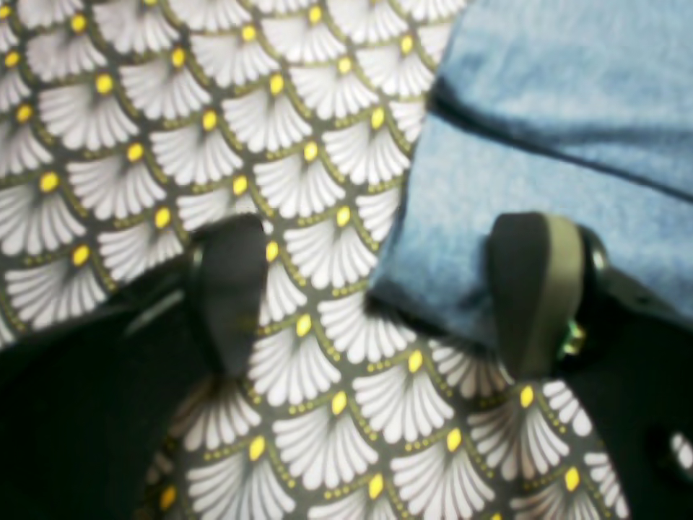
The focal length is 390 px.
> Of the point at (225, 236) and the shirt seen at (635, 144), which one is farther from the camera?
The shirt seen at (635, 144)
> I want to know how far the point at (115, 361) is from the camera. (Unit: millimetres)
66 mm
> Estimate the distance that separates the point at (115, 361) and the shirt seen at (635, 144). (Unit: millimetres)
172 mm
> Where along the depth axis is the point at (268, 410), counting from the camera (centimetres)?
12.3 cm
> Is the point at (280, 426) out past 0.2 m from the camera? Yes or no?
No
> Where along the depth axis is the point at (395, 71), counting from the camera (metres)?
0.152 m
